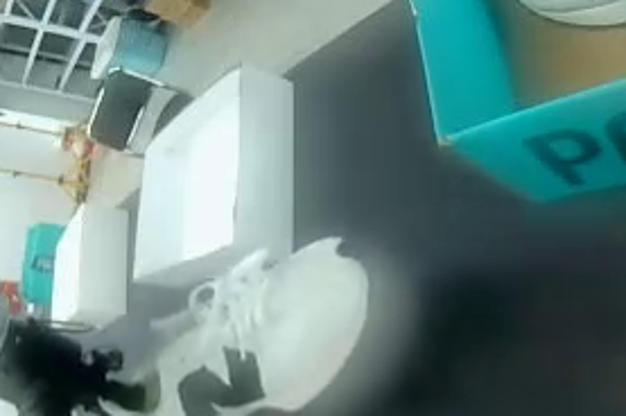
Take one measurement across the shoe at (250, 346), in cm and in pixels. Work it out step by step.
True size ≈ 13.1 cm
Edges: (191, 302), (315, 396)
Size in the image = √((315 − 191)² + (396 − 302)²) = 156 px
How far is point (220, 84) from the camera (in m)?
0.723
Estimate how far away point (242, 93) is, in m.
0.656
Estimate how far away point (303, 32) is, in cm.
200.1
